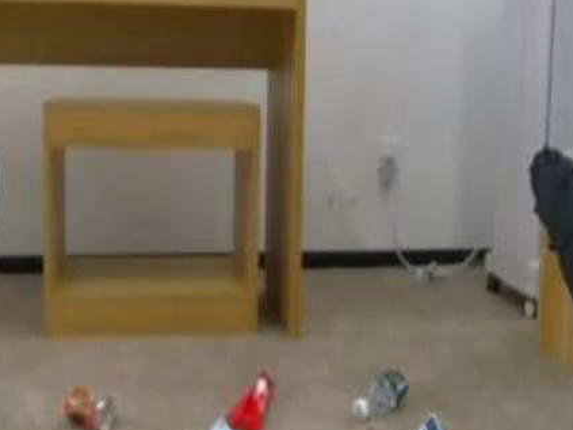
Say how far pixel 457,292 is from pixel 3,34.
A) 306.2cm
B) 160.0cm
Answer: B)
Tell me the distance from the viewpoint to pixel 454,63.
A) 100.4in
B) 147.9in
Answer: A)
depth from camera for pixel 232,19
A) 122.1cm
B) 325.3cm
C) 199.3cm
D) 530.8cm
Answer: C)
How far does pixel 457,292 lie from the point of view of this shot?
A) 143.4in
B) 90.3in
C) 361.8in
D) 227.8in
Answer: B)
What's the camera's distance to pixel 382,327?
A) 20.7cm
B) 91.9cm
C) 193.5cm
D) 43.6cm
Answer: C)
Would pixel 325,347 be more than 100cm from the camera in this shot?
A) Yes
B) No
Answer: A)
